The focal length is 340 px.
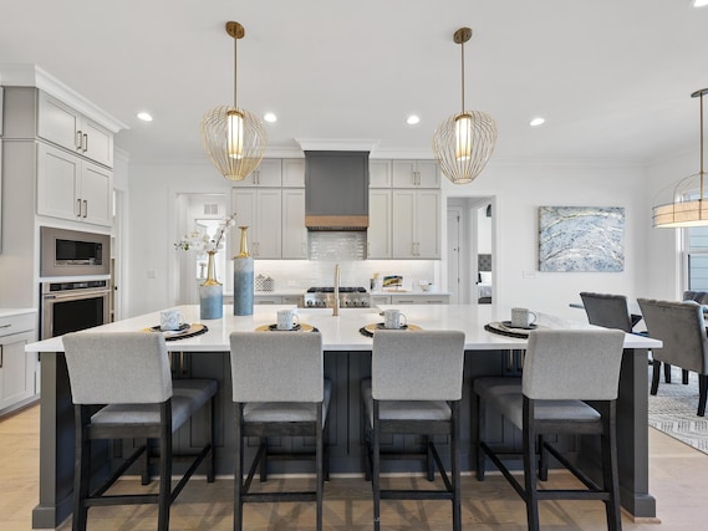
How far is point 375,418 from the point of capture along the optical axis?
58.2 inches

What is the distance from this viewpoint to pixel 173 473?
6.31 feet

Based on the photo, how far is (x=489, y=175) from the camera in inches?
197

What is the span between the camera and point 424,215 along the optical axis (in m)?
4.60

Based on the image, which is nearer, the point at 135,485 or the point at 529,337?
the point at 529,337

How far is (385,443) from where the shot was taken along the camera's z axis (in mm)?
1988

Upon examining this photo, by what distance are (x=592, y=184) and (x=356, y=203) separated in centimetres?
351

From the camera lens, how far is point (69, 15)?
2.03m

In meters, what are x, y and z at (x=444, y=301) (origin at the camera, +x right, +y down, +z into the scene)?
(1.16, 0.46, 4.41)

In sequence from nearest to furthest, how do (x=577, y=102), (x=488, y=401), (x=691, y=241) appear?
(x=488, y=401) < (x=577, y=102) < (x=691, y=241)

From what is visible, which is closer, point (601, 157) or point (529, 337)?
point (529, 337)

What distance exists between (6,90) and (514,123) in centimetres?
466

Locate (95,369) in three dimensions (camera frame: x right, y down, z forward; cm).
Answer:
(-105, 43, 135)

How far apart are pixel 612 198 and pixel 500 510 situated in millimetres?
5007

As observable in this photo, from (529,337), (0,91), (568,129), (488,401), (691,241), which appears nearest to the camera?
(529,337)

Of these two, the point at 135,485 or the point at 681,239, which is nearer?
the point at 135,485

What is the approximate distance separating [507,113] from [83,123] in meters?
4.15

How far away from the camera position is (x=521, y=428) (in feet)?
5.01

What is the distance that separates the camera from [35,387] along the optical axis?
279 centimetres

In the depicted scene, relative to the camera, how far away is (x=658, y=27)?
2.24 m

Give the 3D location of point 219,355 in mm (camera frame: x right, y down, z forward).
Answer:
(-768, 511, 1912)

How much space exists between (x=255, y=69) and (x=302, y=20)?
0.67 meters

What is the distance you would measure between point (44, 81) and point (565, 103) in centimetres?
455
